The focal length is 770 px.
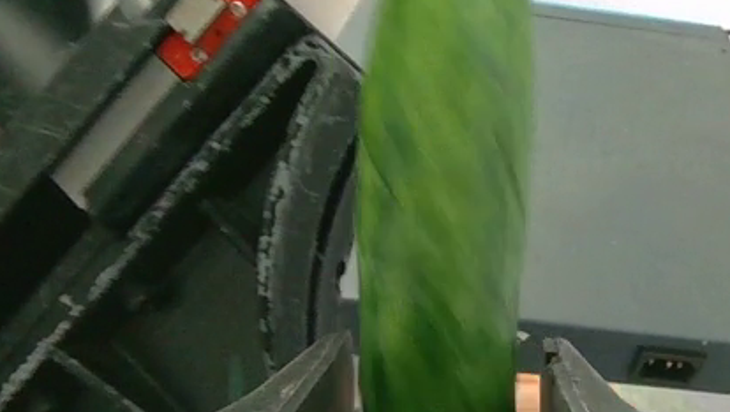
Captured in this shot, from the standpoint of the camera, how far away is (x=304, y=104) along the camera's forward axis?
0.462ft

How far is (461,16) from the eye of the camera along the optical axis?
10.9 centimetres

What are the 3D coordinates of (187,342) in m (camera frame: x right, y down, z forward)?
(-0.035, 0.027, 0.157)

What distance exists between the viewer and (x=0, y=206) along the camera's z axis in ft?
0.46

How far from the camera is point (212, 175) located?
0.14m

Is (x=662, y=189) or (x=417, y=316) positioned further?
(x=662, y=189)

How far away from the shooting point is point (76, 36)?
0.528 feet

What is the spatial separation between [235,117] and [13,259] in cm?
4.8

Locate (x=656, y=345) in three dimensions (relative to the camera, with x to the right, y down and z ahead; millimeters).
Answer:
(131, 63, 326)

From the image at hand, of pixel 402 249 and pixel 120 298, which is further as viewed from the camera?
pixel 120 298

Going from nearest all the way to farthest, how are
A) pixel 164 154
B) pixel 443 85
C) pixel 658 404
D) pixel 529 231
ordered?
pixel 443 85 → pixel 164 154 → pixel 529 231 → pixel 658 404

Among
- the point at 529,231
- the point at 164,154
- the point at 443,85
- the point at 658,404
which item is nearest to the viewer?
the point at 443,85

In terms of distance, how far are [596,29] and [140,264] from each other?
43.1 cm

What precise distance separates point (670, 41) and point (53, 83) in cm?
45.2

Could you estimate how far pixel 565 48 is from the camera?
19.29 inches

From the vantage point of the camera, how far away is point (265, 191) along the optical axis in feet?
0.50

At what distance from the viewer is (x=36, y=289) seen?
0.498 feet

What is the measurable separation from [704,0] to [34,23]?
22.47 inches

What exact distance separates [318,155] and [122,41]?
0.123 feet

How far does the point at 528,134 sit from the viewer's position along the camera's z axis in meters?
0.12

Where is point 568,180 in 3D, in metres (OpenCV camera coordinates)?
(0.108, -0.014, 0.397)

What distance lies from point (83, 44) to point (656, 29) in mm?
458

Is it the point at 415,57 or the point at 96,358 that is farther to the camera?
the point at 96,358
